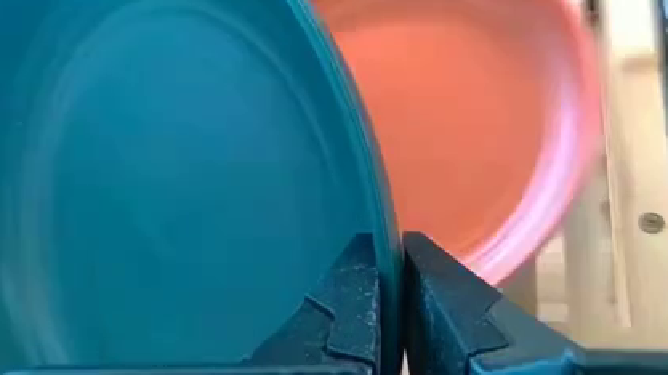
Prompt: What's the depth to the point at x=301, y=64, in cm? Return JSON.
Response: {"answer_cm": 12.4}

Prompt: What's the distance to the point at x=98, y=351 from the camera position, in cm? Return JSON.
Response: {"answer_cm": 18.1}

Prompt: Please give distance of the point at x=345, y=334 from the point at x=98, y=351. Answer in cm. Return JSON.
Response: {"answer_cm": 14.8}

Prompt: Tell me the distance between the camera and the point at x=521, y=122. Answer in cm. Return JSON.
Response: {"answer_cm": 22.2}

